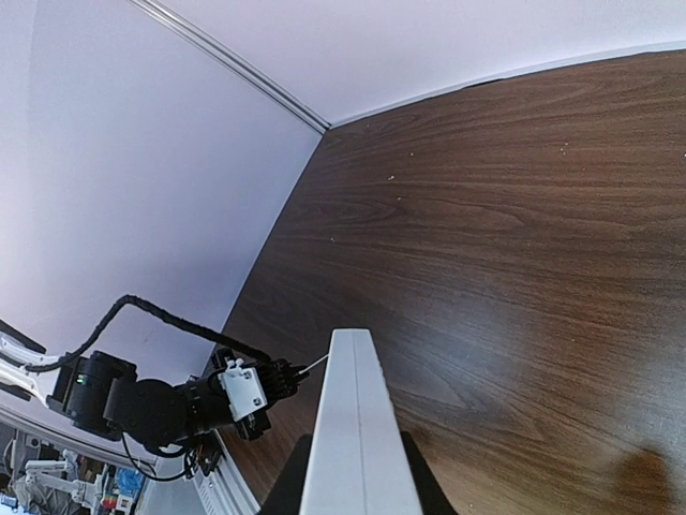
Query: From this vantage point, how far off is the spot at (517, 270)?
Result: approximately 0.320 m
Query: How far away from the viewer does the spot at (137, 24) sit?
Result: approximately 0.643 m
Query: How long would a straight line from the spot at (137, 24) to the spot at (596, 298) be?
Result: approximately 0.998 m
Query: I'd like the distance from the camera to the spot at (596, 298).
Result: approximately 0.247 m
Query: distance camera the spot at (255, 494)
Result: approximately 0.439 m
